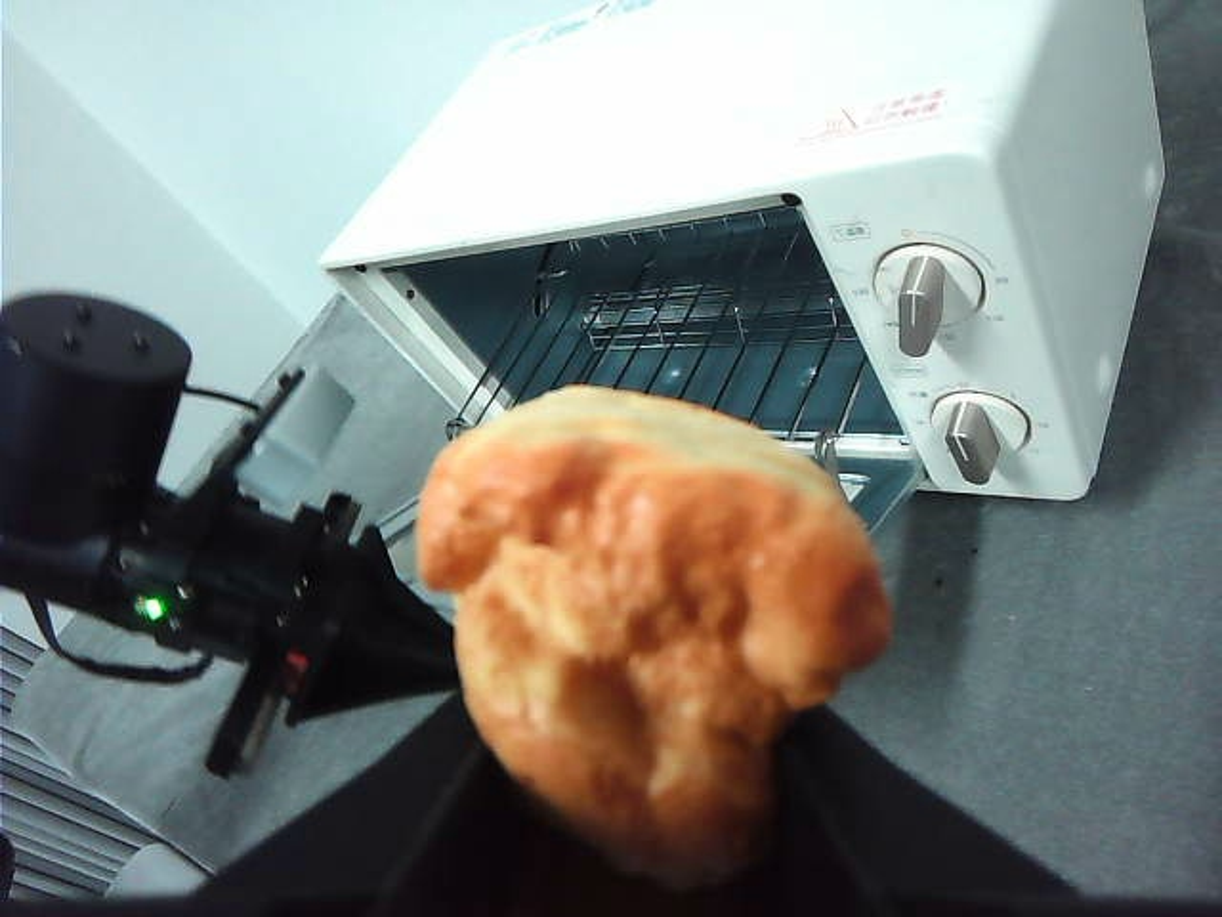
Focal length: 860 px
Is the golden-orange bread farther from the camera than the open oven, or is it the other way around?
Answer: the open oven
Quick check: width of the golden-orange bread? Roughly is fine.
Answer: 4 cm
